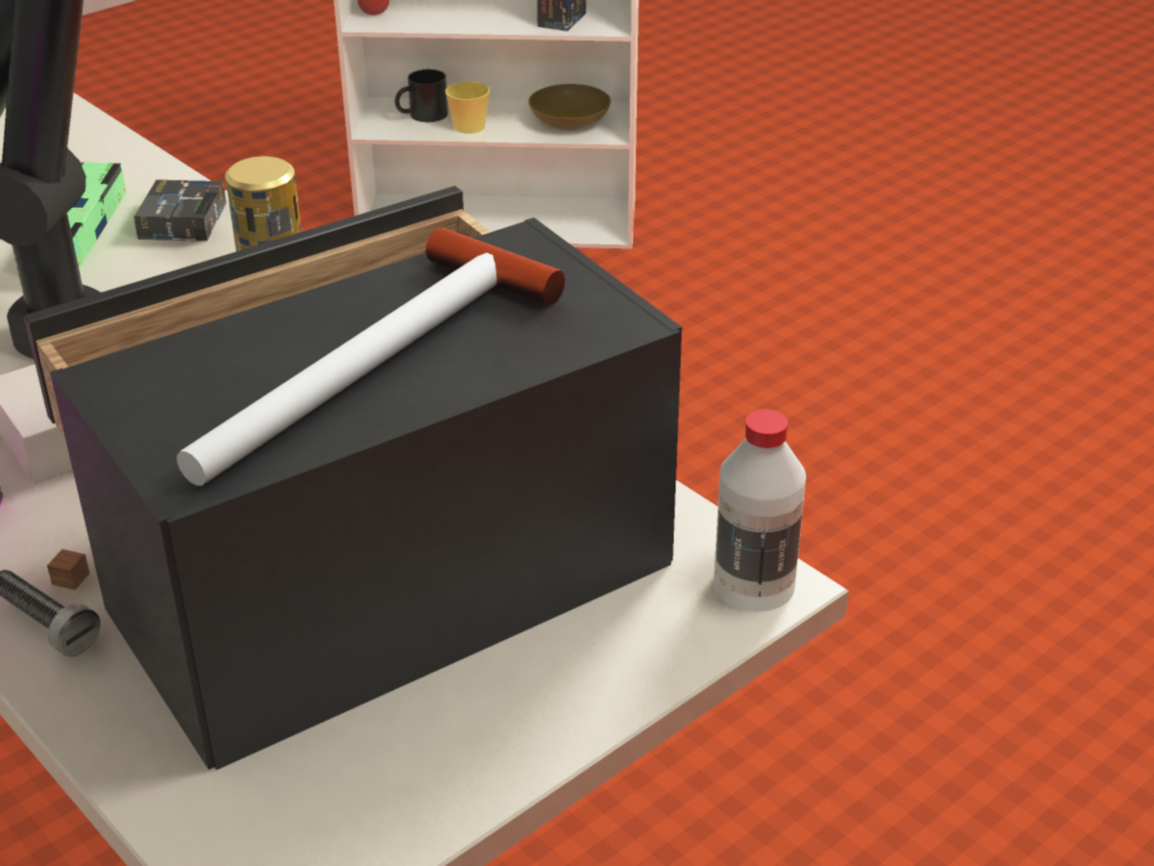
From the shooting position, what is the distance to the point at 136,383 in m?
1.111

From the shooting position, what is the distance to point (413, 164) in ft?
11.268

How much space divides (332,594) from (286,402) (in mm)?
136

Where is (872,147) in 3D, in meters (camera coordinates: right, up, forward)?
(0.662, 0.638, 3.664)

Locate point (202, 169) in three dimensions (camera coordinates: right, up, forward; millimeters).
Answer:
(-822, 577, 3593)

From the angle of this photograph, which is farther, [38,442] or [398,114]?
[398,114]

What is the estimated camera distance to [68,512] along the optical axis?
1.345 m

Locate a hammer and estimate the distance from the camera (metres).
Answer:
(373, 346), 1.107 metres

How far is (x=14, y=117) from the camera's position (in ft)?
4.588

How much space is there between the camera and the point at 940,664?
2328 mm

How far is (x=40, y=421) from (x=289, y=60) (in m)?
2.875

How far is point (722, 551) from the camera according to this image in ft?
4.034

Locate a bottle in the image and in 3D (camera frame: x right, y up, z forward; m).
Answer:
(759, 518), at (0.132, -0.062, 1.190)

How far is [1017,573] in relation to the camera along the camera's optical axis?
97.86 inches

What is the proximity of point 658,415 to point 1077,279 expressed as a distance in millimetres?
2220

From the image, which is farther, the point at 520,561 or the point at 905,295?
the point at 905,295

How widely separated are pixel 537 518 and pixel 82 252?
73.3 centimetres

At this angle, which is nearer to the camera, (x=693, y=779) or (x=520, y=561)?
(x=520, y=561)

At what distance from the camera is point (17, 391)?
1403mm
